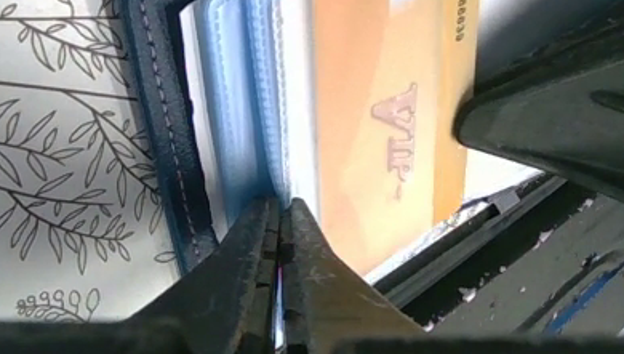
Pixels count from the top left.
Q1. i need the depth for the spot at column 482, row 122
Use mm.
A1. The depth is 177 millimeters.

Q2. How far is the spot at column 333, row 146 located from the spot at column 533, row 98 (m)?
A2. I'd say 0.058 meters.

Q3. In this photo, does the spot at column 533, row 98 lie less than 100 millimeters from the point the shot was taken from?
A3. no

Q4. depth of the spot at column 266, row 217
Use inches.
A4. It's about 5.0 inches away.

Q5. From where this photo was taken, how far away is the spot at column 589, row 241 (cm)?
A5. Around 32.0 centimeters.

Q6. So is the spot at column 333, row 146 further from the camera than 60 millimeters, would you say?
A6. yes

